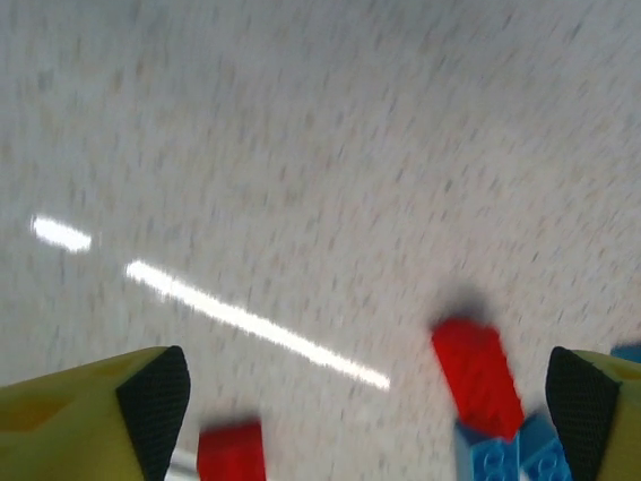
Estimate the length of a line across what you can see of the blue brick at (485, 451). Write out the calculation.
Actual size ≈ 3.6 cm
Opposite edges: (456, 451), (518, 451)
Apparent size = 518 - 456 = 62 px
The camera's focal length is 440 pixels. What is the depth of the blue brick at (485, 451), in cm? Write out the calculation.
Distance = focal length * actual size / apparent size = 440 * 3.6 / 62 = 25.5 cm
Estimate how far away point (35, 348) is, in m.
0.196
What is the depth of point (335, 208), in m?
0.217
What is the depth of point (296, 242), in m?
0.215
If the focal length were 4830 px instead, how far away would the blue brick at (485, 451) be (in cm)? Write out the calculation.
Distance = focal length * actual size / apparent size = 4830 * 3.6 / 62 = 280.5 cm
